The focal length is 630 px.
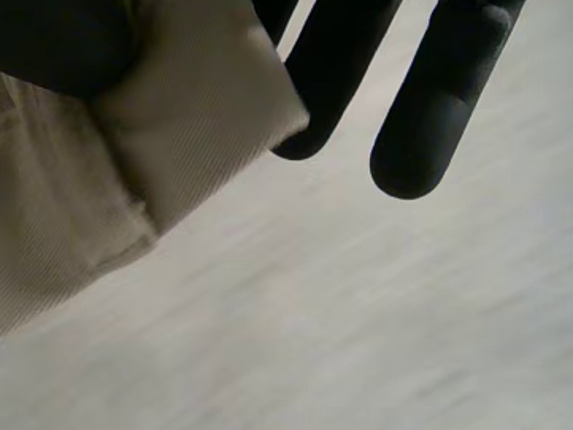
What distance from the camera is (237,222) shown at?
1.752ft

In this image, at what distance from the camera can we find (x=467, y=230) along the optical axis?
0.644 metres

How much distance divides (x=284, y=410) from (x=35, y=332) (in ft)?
0.680

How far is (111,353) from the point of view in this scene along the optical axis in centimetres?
46.4

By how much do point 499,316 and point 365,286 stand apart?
151 millimetres

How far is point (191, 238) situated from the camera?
1.680ft

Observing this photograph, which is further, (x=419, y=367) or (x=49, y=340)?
(x=419, y=367)

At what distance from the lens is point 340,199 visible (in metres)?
0.588

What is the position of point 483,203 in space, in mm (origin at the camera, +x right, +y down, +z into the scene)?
(196, -12, 654)

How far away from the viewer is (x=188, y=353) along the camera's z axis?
0.491 m

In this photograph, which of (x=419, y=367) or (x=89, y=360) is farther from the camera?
(x=419, y=367)

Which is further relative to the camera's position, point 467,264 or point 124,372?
point 467,264

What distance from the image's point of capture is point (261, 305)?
0.528 meters

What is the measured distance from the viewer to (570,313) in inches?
26.74

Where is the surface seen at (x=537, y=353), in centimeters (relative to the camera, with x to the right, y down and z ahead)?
(24.3, 13.4, 64.9)

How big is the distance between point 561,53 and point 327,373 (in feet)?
1.506

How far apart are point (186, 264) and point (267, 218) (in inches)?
3.37

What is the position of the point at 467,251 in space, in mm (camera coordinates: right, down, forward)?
(175, 35, 639)

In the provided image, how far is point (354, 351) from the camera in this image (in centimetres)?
55.9

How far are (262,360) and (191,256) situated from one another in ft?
0.339
